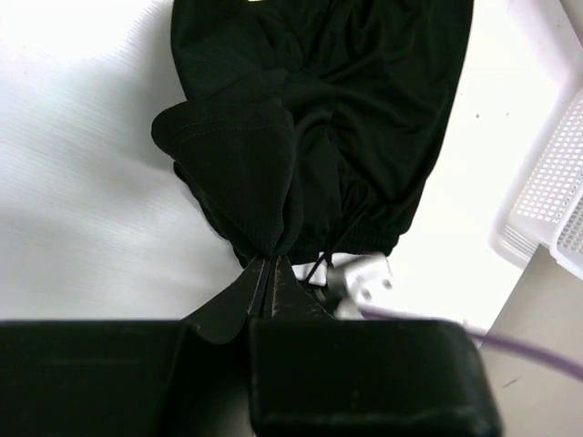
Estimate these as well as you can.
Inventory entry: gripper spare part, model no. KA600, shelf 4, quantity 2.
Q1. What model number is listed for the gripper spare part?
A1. KA600

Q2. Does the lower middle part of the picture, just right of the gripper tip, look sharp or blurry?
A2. Somewhat blurry

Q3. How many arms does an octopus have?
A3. An octopus has eight arms.

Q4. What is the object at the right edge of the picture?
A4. It is a white plastic item with small holes, like a basket.

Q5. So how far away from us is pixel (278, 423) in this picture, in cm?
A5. 2.9 cm.

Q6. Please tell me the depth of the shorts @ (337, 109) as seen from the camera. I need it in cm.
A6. 41.6 cm.

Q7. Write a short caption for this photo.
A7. A robot gripper reaches a dark garment lying on a white surface.

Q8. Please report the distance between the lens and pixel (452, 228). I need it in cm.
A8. 60.7 cm.

